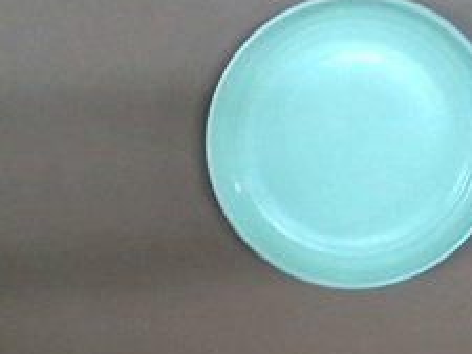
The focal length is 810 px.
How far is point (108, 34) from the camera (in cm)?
54.1
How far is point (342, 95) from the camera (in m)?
0.54
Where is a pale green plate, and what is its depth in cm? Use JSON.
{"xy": [357, 141], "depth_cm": 55.2}
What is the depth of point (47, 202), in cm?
57.2
